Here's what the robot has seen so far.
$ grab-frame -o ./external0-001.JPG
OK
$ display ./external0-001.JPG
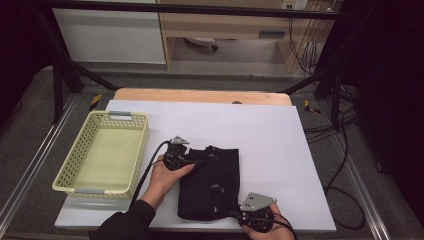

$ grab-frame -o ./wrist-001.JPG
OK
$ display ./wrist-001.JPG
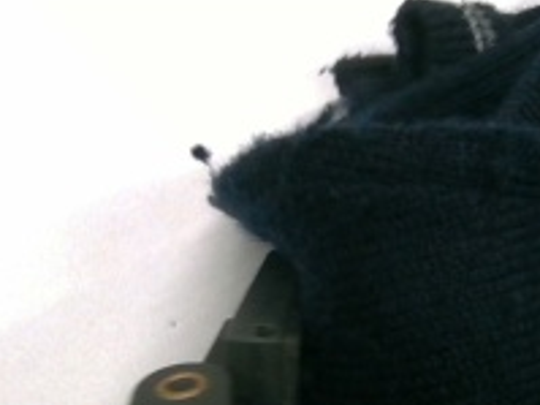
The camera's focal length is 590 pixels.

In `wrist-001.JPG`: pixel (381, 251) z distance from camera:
3.0 in
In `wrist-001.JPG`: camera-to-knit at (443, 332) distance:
2.9 in
